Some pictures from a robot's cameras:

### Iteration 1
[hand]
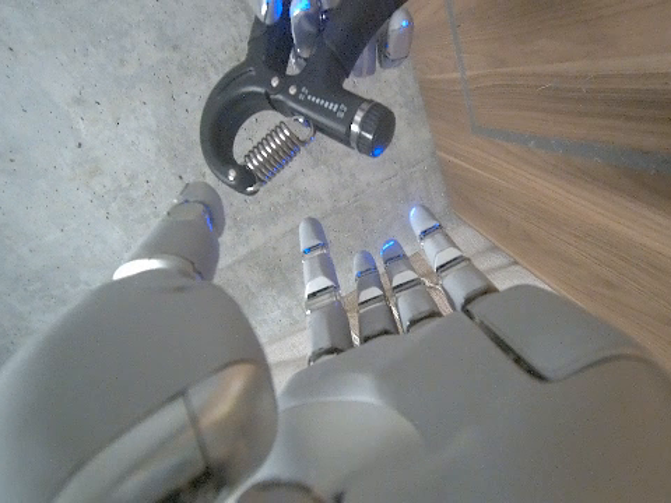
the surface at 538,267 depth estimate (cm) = 53.1

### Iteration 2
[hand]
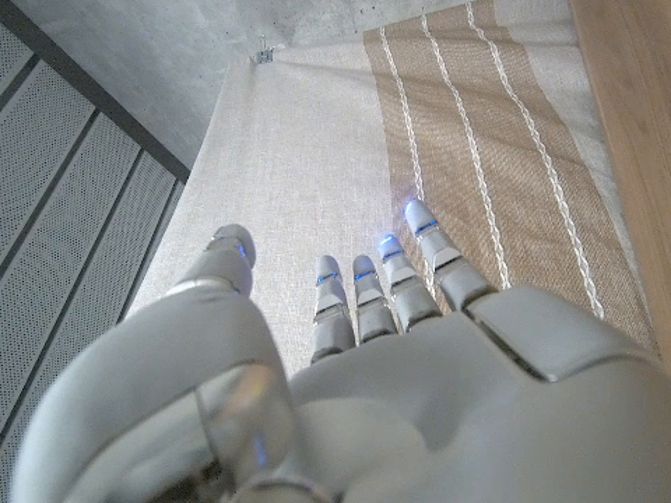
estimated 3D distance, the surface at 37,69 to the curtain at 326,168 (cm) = 118.5
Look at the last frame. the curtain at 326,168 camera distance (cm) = 64.5
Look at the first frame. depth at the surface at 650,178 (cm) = 27.1
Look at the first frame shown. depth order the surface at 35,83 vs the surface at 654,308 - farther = surface at 35,83
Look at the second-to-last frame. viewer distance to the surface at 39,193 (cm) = 74.3
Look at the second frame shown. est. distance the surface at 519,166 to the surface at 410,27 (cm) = 50.4
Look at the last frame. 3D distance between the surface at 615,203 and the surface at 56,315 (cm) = 154.1
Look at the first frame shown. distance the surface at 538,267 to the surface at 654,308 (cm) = 21.2
